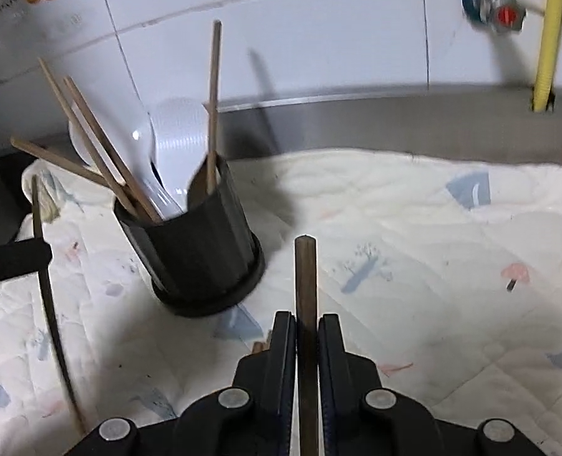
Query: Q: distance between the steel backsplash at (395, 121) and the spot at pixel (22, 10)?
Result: 491 millimetres
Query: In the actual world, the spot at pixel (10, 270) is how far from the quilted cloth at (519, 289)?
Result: 363 millimetres
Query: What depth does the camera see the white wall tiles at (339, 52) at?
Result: 350 millimetres
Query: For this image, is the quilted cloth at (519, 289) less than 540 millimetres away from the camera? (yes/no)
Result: yes
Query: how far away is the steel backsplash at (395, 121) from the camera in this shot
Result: 361 millimetres
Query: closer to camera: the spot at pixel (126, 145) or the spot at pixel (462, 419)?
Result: the spot at pixel (462, 419)
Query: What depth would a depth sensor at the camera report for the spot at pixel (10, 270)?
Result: 162 millimetres
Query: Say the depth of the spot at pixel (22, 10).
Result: 355 millimetres
